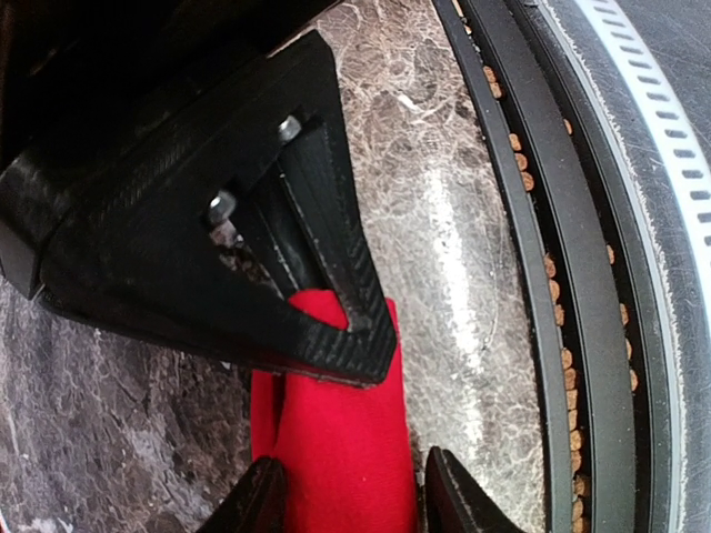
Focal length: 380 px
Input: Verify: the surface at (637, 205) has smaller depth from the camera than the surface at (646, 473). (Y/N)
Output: N
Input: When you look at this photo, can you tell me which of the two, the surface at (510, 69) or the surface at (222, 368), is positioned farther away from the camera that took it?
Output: The surface at (510, 69)
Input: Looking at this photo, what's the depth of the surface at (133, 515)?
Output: 10.1 cm
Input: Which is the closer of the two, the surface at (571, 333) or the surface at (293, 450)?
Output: The surface at (293, 450)
